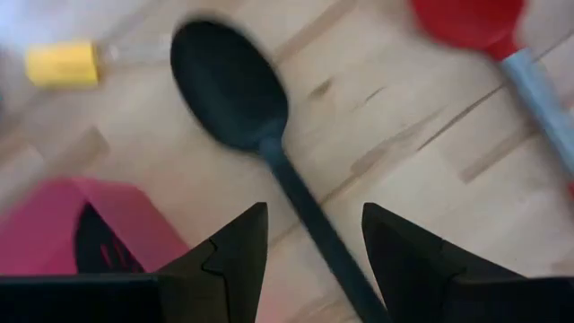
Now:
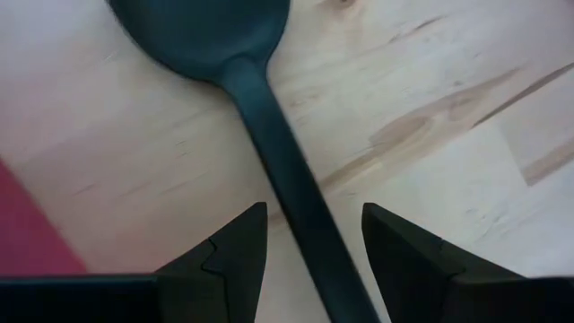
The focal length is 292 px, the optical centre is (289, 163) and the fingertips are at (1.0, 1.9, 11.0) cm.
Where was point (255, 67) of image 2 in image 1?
[274, 140]
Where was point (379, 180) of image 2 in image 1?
[362, 192]
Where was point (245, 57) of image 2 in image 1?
[268, 135]
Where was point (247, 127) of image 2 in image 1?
[276, 177]
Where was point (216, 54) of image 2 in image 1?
[252, 136]
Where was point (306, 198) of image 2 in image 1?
[312, 210]
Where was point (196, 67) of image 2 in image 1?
[242, 142]
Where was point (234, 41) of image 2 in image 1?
[261, 128]
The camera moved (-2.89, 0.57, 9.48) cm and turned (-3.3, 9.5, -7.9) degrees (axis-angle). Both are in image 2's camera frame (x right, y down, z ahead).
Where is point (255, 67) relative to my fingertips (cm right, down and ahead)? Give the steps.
In image 1: (274, 140)
Lens distortion: small
Without the rotation = (274, 140) rotated by (3.3, -9.5, 7.9) degrees = (229, 117)
Disparity in y = 117 - 67 = 50 px
Pixels from centre = 117 - 163 = -46 px
Depth = (focal length * move down - pixels from centre * move ahead) / disparity = (292 * 0.57 - (-46) * 9.48) / 50 = (166.44 - (-436.08)) / 50 = 602.52 / 50 = 12.1 cm
Right of the camera = (x - centre x) * depth / focal length = (255 - 289) * 12.1 / 292 = -1.4 cm
Down from the camera = (y - centre y) * depth / focal length = (67 - 163) * 12.1 / 292 = -4.0 cm
Offset = (right, down, depth) - fingertips = (-1.4, -4.0, 12.1) - (1.0, 1.9, 11.0) = (-2.4, -5.9, 1.1) cm
Between the fingers? no
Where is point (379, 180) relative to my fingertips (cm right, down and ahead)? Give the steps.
In image 1: (362, 192)
Lens distortion: small
Without the rotation = (362, 192) rotated by (3.3, -9.5, 7.9) degrees = (309, 181)
Disparity in x = 309 - 379 = -70 px
Pixels from centre = 309 - 289 = 20 px
Depth = (focal length * move right - pixels from centre * move ahead) / disparity = (292 * (-2.89) - 20 * 9.48) / (-70) = (-843.88 - 189.6) / (-70) = -1033.48 / (-70) = 14.8 cm
Right of the camera = (x - centre x) * depth / focal length = (379 - 289) * 14.8 / 292 = 4.6 cm
Down from the camera = (y - centre y) * depth / focal length = (180 - 163) * 14.8 / 292 = 0.9 cm
Offset = (right, down, depth) - fingertips = (4.6, 0.9, 14.8) - (1.0, 1.9, 11.0) = (3.6, -1.0, 3.8) cm
Between the fingers? no
